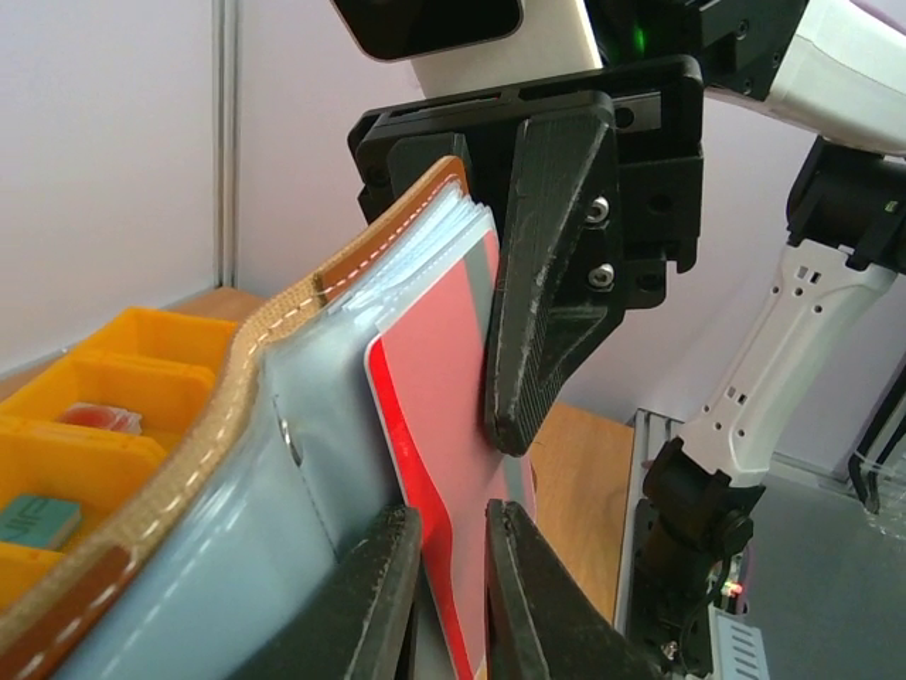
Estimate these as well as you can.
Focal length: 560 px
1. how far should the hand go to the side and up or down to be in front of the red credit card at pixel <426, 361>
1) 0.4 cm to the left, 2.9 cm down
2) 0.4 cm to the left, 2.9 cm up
2) 0.4 cm to the left, 2.9 cm up
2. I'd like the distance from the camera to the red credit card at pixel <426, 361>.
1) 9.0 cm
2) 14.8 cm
1) 9.0 cm
